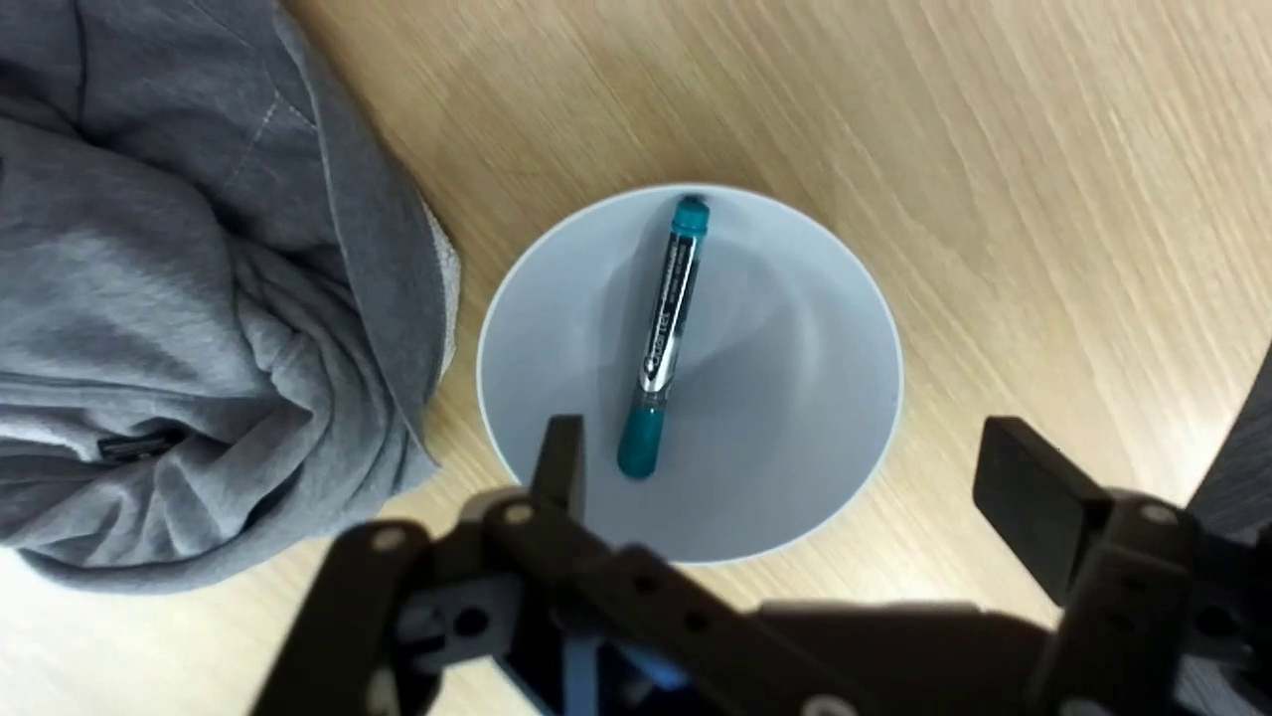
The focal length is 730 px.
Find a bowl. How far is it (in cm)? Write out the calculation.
Pixel: (826, 399)
Opposite edges: (522, 254), (864, 484)
Size in pixels = sqrt((864 - 522)**2 + (484 - 254)**2) = 412 px
True size ~ 17.3 cm
Depth = focal length * true size / size in pixels = 730 * 17.3 / 412 = 30.7 cm
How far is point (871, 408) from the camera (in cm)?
31.1
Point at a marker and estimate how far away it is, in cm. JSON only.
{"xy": [669, 329], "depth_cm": 32.4}
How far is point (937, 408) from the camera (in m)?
0.361
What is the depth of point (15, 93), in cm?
29.9
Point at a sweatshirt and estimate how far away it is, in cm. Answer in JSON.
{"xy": [249, 297], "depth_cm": 29.7}
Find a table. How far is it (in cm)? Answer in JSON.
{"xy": [1043, 200], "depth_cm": 31.5}
